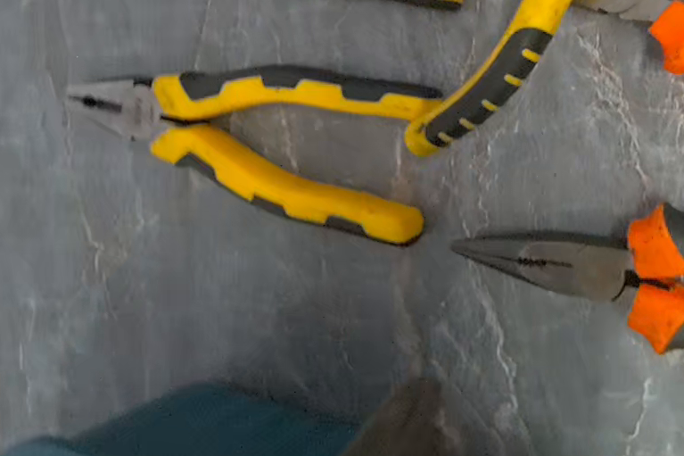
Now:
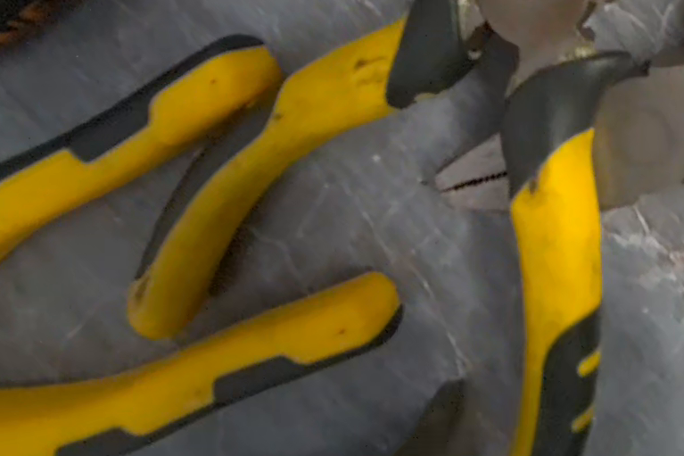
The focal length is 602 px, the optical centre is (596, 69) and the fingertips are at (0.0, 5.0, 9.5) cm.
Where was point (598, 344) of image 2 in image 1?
[539, 54]
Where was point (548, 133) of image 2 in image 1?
out of view
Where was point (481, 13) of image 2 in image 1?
out of view
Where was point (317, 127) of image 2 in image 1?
out of view
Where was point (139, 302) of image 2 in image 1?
out of view
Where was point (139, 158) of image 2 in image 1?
out of view
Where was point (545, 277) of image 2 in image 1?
out of view
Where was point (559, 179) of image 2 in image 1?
out of view
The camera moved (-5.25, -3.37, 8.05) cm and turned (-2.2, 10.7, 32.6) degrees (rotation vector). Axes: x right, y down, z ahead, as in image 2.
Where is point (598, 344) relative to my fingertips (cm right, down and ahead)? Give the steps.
In image 1: (539, 54)
Lens distortion: small
Without the rotation = (539, 54) rotated by (2.2, -10.7, -32.6) degrees = (423, 97)
Disparity in y = 97 − 344 = -247 px
Pixels from centre = 97 − 69 = 28 px
Depth = (focal length × move down − pixels from centre × move ahead) ÷ disparity = (602 × (-3.37) − 28 × 8.05) ÷ (-247) = (-2028.74 − 225.4) ÷ (-247) = -2254.14 ÷ (-247) = 9.1 cm
Right of the camera ≈ 0.0 cm
Down from the camera ≈ 3.9 cm
Offset = (right, down, depth) − fingertips = (0.0, 3.9, 9.1) − (0.0, 5.0, 9.5) = (0.0, -1.1, -0.4) cm
Is that point where the fingertips would close? maybe
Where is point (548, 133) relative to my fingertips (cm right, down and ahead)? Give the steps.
In image 1: out of view, so can't triangulate
Estimated depth ≈ 9.2 cm
Right of the camera = (x − centre x) × depth ÷ focal length = (548 − 596) × 9.2 ÷ 602 = -0.7 cm
Down from the camera = (y − centre y) × depth ÷ focal length = (133 − 69) × 9.2 ÷ 602 = 1.0 cm
Offset = (right, down, depth) − fingertips = (-0.7, 1.0, 9.2) − (0.0, 5.0, 9.5) = (-0.7, -4.0, -0.3) cm
Is that point where the fingertips would close? no
